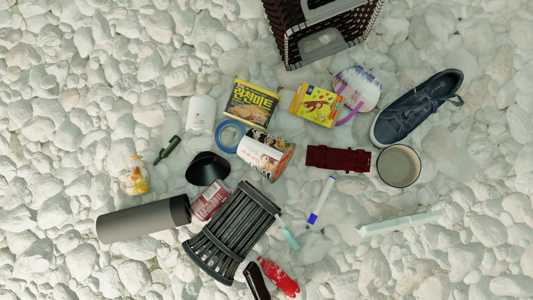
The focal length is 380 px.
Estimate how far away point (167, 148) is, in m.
1.060
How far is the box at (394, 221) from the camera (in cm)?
97.6
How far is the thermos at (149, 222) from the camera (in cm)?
103.0
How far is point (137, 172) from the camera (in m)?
1.020
